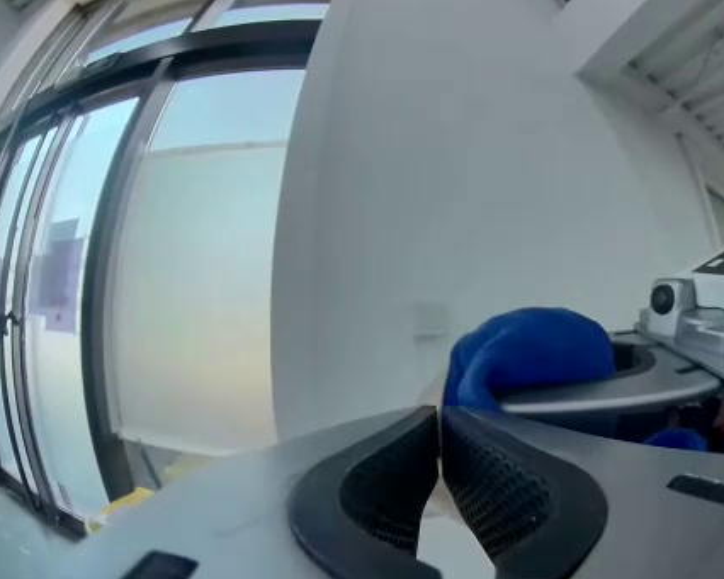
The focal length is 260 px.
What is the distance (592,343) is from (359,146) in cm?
71.9

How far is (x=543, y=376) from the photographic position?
0.09 metres

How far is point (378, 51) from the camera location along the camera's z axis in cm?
70.9

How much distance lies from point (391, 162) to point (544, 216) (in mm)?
492

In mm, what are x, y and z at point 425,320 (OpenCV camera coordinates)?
(151, 75, 602)

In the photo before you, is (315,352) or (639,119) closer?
(315,352)

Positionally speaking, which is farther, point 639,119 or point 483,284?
point 639,119

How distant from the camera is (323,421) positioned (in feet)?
1.86

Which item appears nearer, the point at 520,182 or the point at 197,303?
the point at 520,182

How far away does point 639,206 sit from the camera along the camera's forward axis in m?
0.64

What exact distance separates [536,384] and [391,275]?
533mm

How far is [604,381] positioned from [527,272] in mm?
653

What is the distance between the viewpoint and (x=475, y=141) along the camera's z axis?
66.2 centimetres

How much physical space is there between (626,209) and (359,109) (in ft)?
3.47

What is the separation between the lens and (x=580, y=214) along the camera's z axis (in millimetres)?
634

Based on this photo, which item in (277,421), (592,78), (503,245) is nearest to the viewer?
(277,421)

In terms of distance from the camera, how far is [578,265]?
61.3 cm

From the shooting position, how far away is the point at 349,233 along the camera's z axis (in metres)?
0.63

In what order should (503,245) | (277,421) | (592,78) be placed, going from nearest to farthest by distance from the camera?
(277,421), (503,245), (592,78)

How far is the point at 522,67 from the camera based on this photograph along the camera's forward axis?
709mm

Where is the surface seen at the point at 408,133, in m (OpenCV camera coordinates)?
(0.116, -0.453, 0.664)

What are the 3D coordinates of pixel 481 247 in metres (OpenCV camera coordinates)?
(0.313, -0.114, 0.623)

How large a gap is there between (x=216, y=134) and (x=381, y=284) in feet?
3.50
